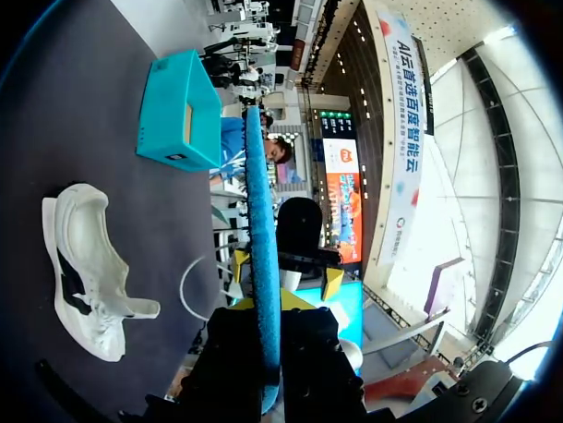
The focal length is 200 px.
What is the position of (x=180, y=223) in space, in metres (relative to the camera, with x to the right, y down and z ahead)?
(-0.361, 0.044, 0.633)

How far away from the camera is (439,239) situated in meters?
3.988

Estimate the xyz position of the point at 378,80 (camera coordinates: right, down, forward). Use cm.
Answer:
(306.2, -407.1, 452.1)

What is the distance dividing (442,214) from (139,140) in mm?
6000

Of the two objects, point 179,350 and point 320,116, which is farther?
point 320,116

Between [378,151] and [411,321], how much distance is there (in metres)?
5.017

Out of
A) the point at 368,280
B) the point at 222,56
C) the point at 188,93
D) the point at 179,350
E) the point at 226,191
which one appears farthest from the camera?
the point at 368,280

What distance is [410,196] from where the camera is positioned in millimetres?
5215

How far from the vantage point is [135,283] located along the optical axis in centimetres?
33.5

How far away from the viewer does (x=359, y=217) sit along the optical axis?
6356 mm

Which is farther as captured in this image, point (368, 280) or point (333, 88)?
point (333, 88)

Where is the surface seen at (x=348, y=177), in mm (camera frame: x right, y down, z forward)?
(2278, -1147, 6313)

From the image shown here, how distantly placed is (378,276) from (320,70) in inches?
326.95

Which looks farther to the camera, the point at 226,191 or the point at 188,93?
the point at 226,191

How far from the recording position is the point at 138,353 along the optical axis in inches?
10.34

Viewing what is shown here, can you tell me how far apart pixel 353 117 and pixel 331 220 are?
4.059m

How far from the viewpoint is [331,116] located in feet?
21.483

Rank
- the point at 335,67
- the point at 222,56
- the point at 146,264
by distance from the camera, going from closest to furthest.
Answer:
1. the point at 146,264
2. the point at 222,56
3. the point at 335,67

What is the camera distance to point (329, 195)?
633.4 centimetres

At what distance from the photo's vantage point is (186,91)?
1.194 ft

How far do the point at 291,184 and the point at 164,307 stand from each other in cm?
611.9

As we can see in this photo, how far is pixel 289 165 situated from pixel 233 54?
4.050 m

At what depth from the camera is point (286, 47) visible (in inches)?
204.43
